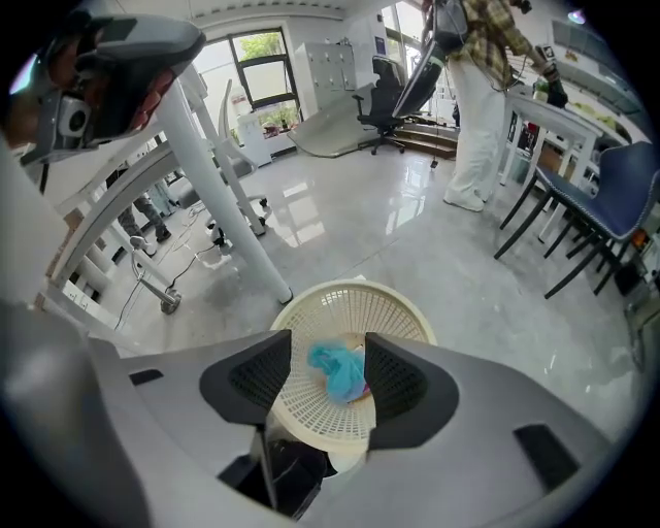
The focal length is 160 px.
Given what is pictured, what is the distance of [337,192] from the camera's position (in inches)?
43.85

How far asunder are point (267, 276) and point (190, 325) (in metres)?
0.522

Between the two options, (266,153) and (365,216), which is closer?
(365,216)

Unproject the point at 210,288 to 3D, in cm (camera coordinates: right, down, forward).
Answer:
(-59.3, 14.6, 69.2)

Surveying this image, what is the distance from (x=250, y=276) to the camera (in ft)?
2.274

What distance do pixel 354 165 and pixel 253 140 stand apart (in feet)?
5.635

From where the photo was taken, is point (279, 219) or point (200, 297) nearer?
point (200, 297)

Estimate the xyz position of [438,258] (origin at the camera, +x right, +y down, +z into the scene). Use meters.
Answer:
(0.475, -0.006, 0.580)

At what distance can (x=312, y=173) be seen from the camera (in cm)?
150.1

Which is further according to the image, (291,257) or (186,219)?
(186,219)

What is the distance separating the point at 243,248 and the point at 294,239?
1.462 ft

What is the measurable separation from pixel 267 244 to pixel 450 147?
2.431m

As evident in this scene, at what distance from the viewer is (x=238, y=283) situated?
2.237 feet

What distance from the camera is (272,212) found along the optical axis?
1.089 meters

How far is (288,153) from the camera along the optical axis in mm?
2620

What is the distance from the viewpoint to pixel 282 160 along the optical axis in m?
2.272

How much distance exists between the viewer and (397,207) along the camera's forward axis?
86.2cm
